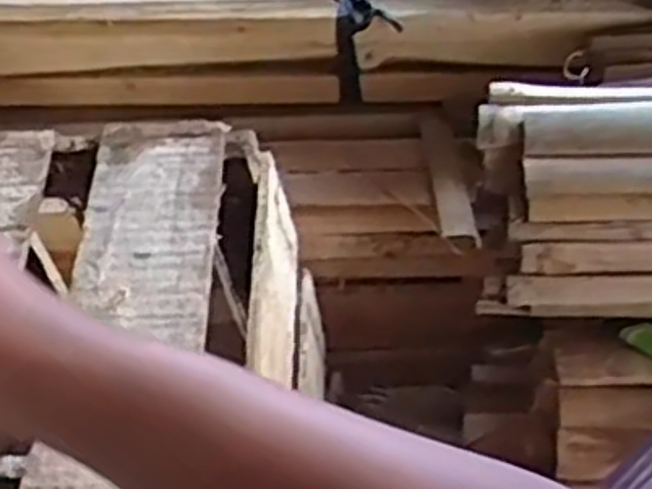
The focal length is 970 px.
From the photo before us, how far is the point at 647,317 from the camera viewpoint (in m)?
0.60

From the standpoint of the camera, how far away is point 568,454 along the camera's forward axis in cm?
56.1

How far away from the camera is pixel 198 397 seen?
0.33 meters

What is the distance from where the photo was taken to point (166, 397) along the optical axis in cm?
32.1

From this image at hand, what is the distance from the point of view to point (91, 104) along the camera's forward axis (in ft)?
3.05

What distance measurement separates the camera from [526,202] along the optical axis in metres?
0.56

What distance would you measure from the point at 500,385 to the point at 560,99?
0.23 metres

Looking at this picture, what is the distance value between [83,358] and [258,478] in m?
0.07

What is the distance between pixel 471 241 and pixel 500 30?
224mm

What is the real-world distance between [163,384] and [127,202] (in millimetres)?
281

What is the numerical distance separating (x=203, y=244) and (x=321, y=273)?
0.29 metres

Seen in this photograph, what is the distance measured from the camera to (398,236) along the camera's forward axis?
2.630ft

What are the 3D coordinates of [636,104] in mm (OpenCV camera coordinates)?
(192, -86, 589)

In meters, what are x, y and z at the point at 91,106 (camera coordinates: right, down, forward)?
(-0.219, -0.129, 0.931)

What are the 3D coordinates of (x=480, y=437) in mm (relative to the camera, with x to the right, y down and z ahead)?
(115, 144, 709)

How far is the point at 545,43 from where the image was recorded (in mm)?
853

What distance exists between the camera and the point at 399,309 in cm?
84.4

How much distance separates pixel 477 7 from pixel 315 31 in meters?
0.15
